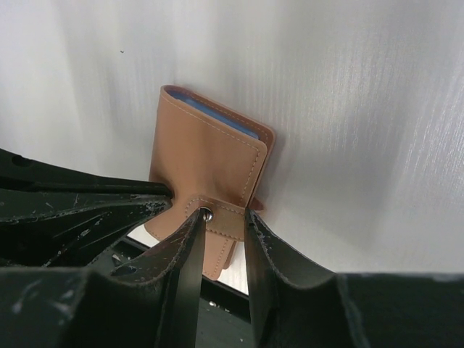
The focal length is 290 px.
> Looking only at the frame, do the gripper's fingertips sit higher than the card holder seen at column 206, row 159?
no
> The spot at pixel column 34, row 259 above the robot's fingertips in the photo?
no
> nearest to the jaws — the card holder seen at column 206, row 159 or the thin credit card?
the card holder
